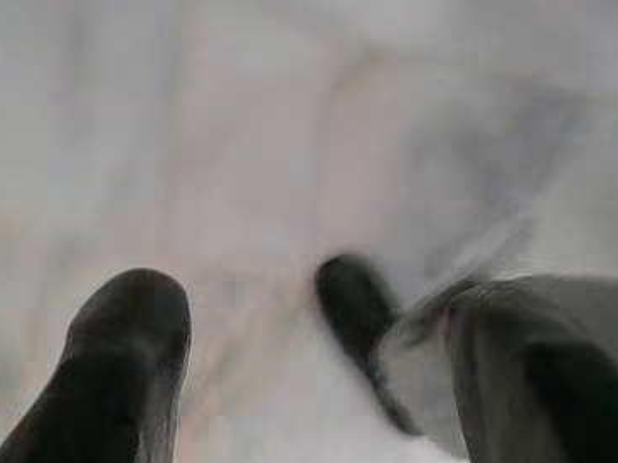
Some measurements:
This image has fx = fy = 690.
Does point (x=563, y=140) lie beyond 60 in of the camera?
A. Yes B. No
B
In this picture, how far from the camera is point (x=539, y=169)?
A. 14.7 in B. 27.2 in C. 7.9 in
B
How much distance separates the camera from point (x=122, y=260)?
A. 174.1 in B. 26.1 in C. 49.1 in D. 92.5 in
B
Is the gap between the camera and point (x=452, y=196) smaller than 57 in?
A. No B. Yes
B
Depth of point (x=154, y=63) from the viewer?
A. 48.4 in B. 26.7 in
B
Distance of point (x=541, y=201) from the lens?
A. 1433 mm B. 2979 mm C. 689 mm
C
